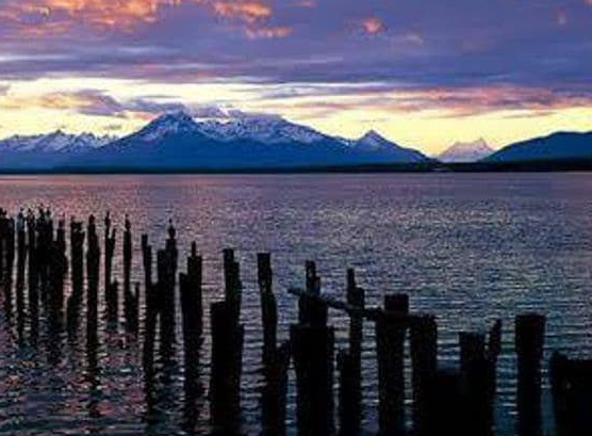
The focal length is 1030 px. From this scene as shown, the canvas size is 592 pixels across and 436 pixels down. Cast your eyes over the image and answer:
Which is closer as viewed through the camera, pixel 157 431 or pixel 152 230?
pixel 157 431

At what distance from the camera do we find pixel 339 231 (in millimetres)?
66905

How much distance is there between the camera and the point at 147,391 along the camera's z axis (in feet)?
64.2

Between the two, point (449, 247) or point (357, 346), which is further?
point (449, 247)

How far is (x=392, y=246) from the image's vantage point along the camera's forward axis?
5468 centimetres

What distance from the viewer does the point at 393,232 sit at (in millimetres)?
65537

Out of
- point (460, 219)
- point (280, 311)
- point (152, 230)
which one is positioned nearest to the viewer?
point (280, 311)

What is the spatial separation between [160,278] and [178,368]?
2.86 meters

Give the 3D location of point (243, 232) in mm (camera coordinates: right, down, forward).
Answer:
(-3369, 944, 66043)

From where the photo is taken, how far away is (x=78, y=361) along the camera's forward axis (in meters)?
22.3

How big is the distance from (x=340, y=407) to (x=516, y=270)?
28.1m

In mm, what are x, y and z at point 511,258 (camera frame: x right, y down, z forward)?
(9509, 1754, 46777)

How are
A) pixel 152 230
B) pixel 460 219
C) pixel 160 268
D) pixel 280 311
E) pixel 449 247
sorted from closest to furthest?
pixel 160 268, pixel 280 311, pixel 449 247, pixel 152 230, pixel 460 219

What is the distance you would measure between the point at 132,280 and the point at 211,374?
64.2ft

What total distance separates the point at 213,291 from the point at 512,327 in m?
11.6

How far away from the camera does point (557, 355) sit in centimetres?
1146

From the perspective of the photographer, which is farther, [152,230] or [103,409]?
[152,230]

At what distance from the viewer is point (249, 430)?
16.7 m

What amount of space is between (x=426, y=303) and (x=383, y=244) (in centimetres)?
2360

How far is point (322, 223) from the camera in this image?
76300 millimetres

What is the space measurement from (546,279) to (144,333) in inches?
744

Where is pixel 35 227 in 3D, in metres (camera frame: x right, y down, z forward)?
(-8.49, 0.33, 33.45)

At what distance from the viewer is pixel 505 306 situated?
3192 centimetres
